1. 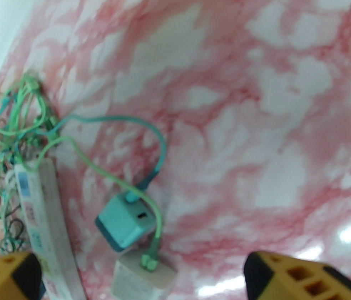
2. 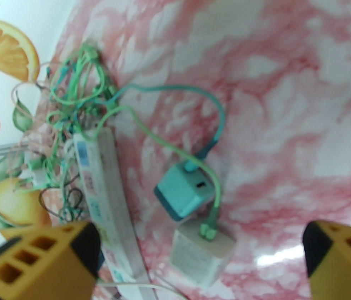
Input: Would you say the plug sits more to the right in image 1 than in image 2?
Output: No
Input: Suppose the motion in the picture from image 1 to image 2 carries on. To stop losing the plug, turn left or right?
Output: Right
